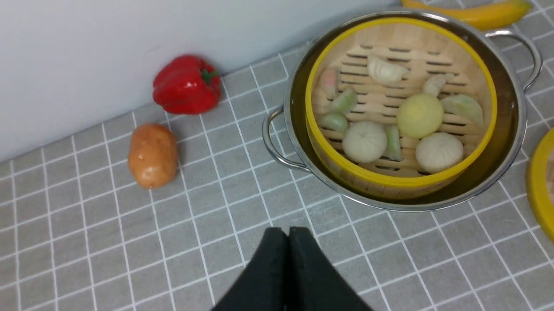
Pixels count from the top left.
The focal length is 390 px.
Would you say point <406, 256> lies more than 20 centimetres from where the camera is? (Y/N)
Y
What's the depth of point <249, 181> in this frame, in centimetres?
52.7 centimetres
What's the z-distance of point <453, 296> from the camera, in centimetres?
44.3 centimetres
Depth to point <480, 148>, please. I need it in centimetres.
43.1 centimetres
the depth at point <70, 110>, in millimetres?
548 millimetres
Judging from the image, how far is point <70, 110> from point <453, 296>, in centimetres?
54.6 centimetres
